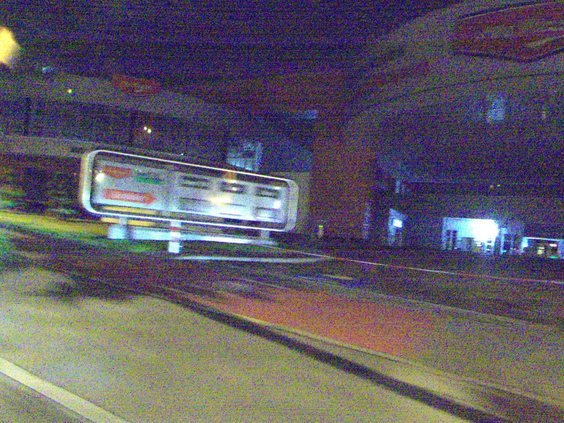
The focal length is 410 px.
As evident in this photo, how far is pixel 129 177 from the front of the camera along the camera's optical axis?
47.4 feet

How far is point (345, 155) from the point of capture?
43.1 meters

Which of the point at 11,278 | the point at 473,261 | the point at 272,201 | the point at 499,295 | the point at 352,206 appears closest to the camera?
the point at 11,278

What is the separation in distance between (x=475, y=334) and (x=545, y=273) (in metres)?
13.0

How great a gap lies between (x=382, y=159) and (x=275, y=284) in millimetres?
42362

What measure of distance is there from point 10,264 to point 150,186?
7079mm

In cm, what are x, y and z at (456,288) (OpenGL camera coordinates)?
(466, -198, -1085)

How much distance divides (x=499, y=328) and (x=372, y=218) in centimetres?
3769

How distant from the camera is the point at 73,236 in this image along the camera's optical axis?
14003mm

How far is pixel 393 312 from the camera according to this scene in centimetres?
725

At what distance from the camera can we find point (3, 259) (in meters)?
8.14

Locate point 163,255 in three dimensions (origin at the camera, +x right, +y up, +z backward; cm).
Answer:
(-345, -123, -1184)

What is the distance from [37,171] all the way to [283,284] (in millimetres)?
41740

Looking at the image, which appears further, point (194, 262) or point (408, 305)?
point (194, 262)

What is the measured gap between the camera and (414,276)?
12.3 metres

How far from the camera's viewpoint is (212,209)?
15.8 meters

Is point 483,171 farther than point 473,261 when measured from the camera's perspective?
Yes

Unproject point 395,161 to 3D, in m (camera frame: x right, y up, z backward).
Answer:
(13.69, 5.72, -49.66)

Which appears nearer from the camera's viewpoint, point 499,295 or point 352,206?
point 499,295

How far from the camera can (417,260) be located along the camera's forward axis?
61.0 feet

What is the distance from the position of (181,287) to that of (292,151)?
4627 cm

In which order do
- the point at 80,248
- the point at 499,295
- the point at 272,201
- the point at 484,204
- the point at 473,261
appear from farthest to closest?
the point at 484,204 → the point at 473,261 → the point at 272,201 → the point at 80,248 → the point at 499,295

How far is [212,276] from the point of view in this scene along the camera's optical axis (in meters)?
9.07
